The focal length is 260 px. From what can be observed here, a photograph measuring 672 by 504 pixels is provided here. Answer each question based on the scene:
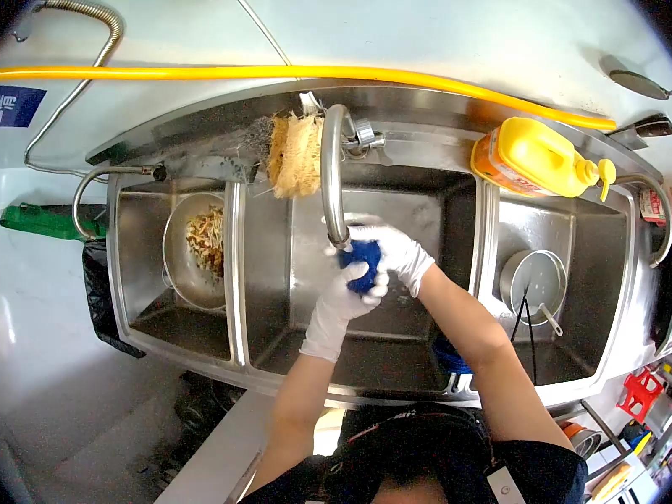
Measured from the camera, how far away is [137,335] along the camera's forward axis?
26.65 inches

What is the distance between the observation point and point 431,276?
1.227 ft

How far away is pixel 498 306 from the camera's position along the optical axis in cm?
67.8

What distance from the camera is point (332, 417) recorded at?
3.196 feet

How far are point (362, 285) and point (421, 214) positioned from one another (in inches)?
16.85

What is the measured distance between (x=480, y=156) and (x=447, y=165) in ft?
0.239

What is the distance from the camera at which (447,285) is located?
0.353m

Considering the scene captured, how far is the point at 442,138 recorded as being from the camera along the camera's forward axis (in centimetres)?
41.2

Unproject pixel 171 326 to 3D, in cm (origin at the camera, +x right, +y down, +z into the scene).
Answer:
(-55.2, 24.5, 71.3)

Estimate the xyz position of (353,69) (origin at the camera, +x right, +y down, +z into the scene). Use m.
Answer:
(0.026, -0.257, 0.296)

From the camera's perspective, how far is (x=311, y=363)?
0.368 m

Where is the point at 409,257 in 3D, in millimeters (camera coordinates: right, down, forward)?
(115, 8, 394)

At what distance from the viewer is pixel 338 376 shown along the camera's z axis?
0.532 meters

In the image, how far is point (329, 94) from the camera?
394 mm
